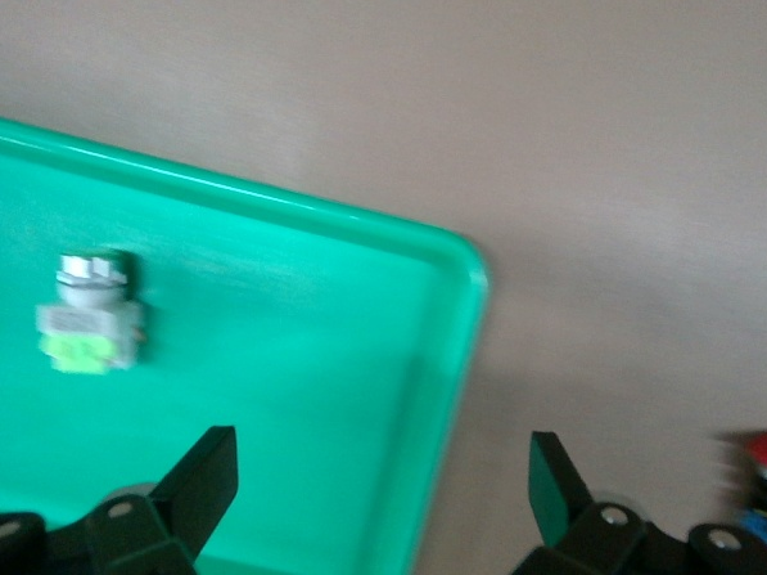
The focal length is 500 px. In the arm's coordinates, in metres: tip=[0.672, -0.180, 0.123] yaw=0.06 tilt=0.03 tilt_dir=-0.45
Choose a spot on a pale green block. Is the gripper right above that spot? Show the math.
Pale green block: pixel (89, 317)
Going straight down, the gripper lands at: (392, 357)
Error right in the image ≈ -0.154 m
Error up in the image ≈ 0.033 m
Image right, in the arm's axes = (cos(yaw), sin(yaw)) = (cos(0.06), sin(0.06)) = (0.998, 0.060)
Image up, in the arm's axes = (-sin(yaw), cos(yaw)) = (-0.060, 0.998)
Move = error right × image right + error up × image up = -0.154 × (0.998, 0.060) + 0.033 × (-0.060, 0.998) = (-0.156, 0.024) m
Target = tip + move = (0.672, -0.180) + (-0.156, 0.024) = (0.516, -0.156) m
Length of the move = √((-0.156)² + 0.024²) = 0.158 m
Lined up (within 0.02 m)? 0.158 ≥ 0.02, so no
